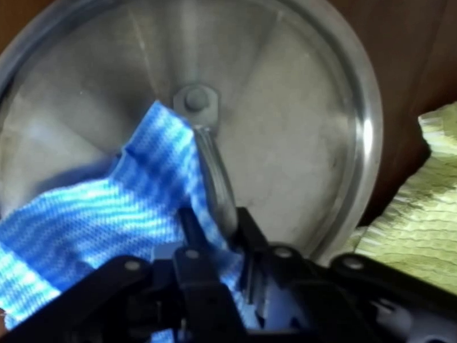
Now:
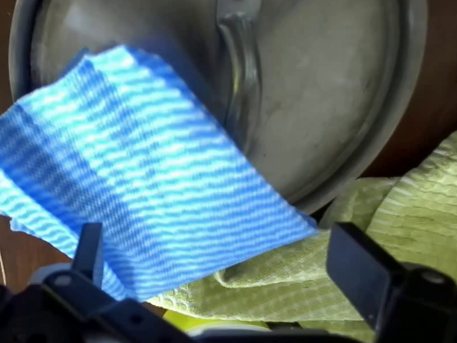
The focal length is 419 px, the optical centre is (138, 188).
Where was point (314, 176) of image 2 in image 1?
hidden
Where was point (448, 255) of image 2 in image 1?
hidden
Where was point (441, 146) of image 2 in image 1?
[400, 193]
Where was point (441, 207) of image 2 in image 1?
[411, 250]
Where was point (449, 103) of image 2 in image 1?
[399, 149]
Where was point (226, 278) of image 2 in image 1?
out of view
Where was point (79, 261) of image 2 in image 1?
on the gripper
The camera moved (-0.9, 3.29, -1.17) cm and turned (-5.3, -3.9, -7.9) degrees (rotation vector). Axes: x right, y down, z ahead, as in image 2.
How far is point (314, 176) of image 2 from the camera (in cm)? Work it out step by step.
In image 1: hidden, so can't triangulate
Depth ≈ 23.4 cm
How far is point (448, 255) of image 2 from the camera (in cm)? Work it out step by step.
In image 1: hidden, so can't triangulate
Depth ≈ 33.0 cm
